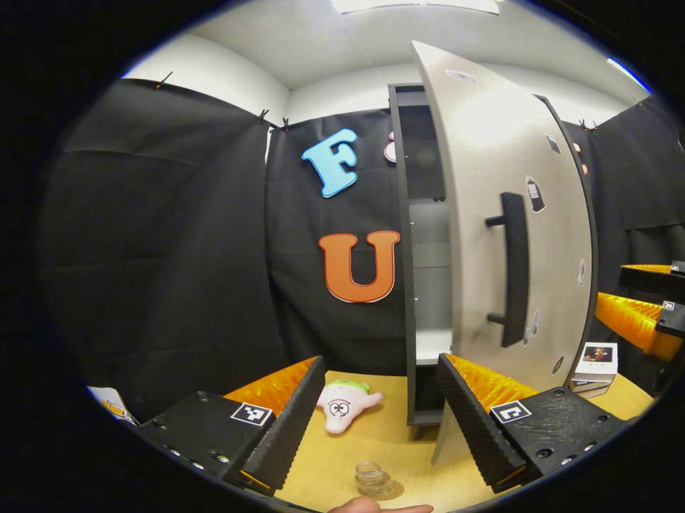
<question>how far past the spot at 485,392 is the spot at 359,288, depth-wise
I need it in cm.</question>
<answer>It's 75.7 centimeters deeper.</answer>
<question>Out of the spot at 517,392 and the spot at 394,330, which one is the farther away?</question>
<answer>It's the spot at 394,330.</answer>
<question>Which sits in front relative to the camera, the spot at 245,173 or the spot at 292,115?</question>
<answer>The spot at 245,173 is the nearer one.</answer>
<question>60 centimeters — is the spot at 302,207 closer than that to the camera?</question>
<answer>No.</answer>
<question>Find the distance between the spot at 359,288 and the spot at 517,392. I need it in cm.</question>
<answer>I get 77.0 centimeters.</answer>
